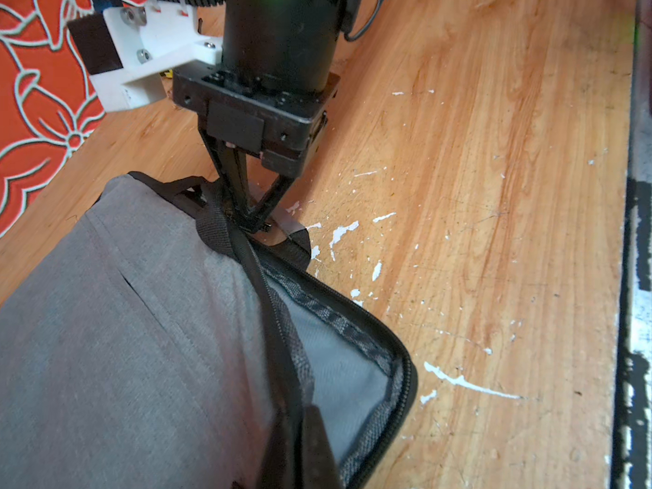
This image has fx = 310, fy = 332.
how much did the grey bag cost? i can't tell the price from a photo.
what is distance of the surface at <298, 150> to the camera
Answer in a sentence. The camera's distance to the surface at <298, 150> comes out to 14.5 centimeters.
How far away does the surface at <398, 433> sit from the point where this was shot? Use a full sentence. The estimated depth of the surface at <398, 433> from the camera is 18.9 centimeters.
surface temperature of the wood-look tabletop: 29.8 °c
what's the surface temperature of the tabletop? 29.8 °c
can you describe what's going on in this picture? a black robot gripper is reaching down to the edge of a grey fabric bag with black zip trim, which is partly open. it's lying on a wood-look surface with white scuffs and chips. there's a red patterned area with white floral outlines in the top left corner.
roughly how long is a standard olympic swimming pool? 50 metres
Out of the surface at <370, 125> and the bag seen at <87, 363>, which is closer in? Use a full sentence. Between the bag seen at <87, 363> and the surface at <370, 125>, the nearer to the camera turns out to be the bag seen at <87, 363>.
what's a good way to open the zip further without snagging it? hold the fabric taut and pull slowly along the track
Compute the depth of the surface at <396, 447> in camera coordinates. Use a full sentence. In camera coordinates, the surface at <396, 447> has a depth of 18.6 centimeters.
